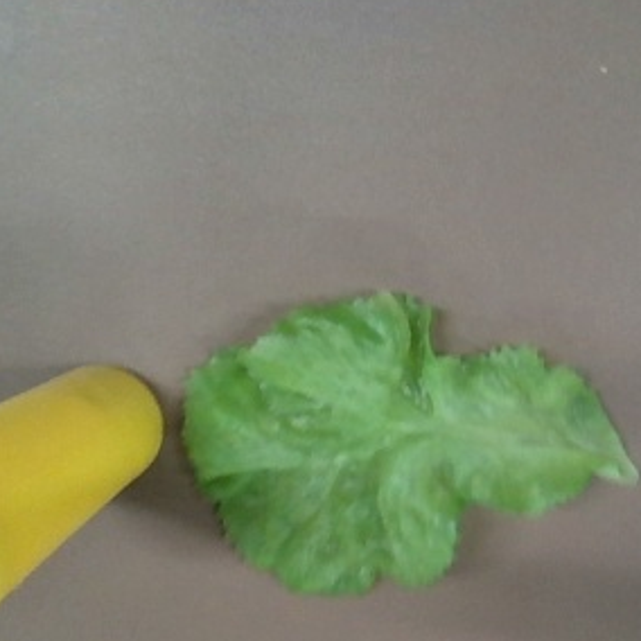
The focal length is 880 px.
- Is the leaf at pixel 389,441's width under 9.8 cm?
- Nope.
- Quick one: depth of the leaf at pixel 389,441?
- Somewhere near 32.4 cm.
